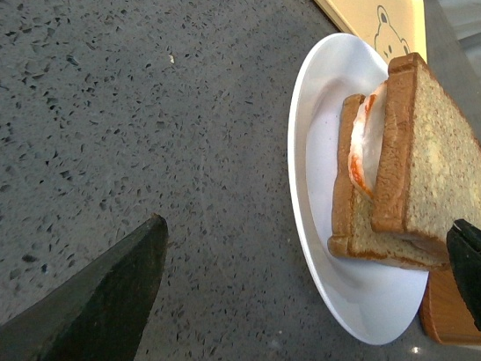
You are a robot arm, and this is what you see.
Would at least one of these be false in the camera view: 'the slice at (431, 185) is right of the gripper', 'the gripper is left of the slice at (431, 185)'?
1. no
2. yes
1
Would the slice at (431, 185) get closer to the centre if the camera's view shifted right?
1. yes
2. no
1
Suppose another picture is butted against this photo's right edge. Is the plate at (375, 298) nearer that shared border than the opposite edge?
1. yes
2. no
1
